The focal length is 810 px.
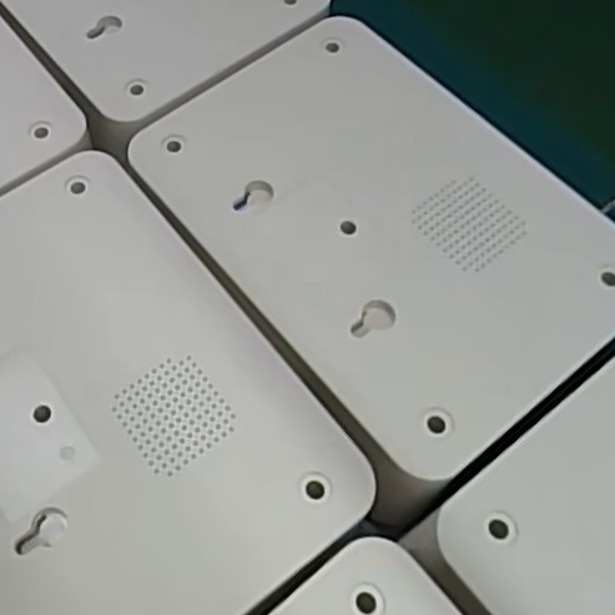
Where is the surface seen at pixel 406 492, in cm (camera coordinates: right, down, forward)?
(2.3, 4.5, 22.6)

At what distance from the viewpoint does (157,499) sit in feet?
0.714

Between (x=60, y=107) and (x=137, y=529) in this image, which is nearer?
(x=137, y=529)

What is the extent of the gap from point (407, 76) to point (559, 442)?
0.122 metres

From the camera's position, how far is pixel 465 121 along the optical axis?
27.2 centimetres

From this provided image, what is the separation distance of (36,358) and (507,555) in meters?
0.131

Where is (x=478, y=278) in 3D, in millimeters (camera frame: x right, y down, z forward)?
(48, -10, 254)

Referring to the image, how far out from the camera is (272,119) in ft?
0.874

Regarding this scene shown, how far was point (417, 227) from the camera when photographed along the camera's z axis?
10.13 inches

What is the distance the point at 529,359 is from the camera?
24.6 cm

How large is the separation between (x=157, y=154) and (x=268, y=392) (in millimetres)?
86

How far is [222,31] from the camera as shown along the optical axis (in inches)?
11.16

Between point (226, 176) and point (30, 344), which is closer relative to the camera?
point (30, 344)

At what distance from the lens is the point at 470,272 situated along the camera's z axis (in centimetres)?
25.4

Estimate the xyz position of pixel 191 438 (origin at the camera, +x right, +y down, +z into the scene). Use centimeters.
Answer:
(-3.2, 3.4, 22.5)

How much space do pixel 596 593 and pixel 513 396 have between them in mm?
48

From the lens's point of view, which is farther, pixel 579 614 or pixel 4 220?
pixel 4 220

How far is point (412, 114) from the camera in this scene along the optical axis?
0.884 feet

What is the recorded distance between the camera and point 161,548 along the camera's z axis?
0.700ft

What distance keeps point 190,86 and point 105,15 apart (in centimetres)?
4.6

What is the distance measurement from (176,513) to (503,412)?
9.1 cm
